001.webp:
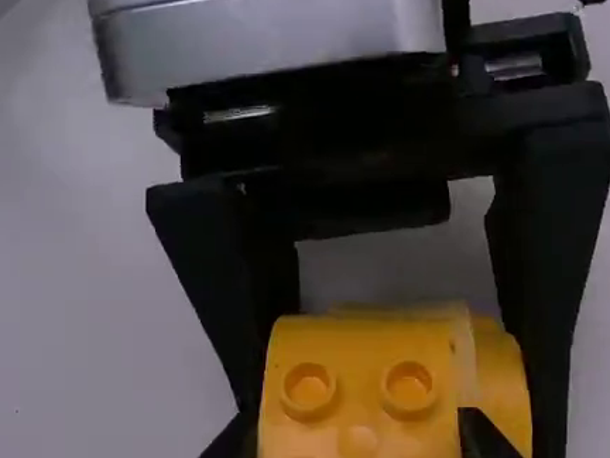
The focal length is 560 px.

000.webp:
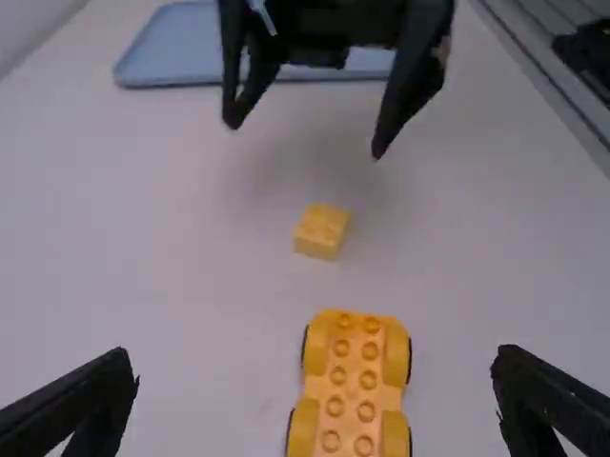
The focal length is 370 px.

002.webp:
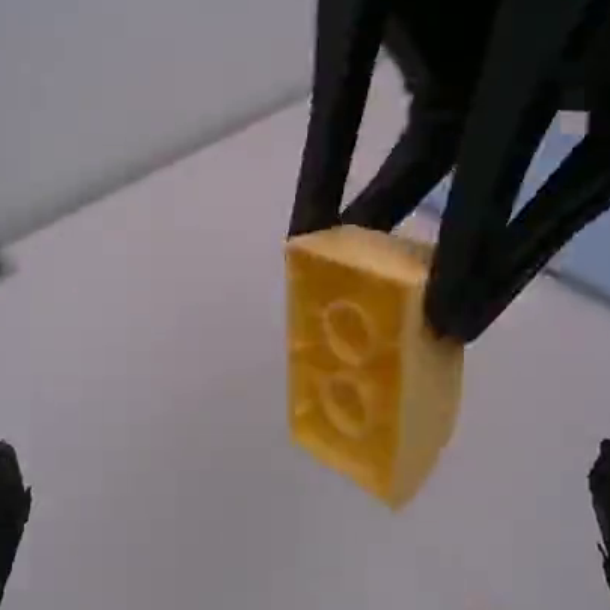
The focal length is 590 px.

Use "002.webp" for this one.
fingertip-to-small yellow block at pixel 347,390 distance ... 0.9 inches
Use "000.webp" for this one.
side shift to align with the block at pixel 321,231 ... Right 0.2 inches
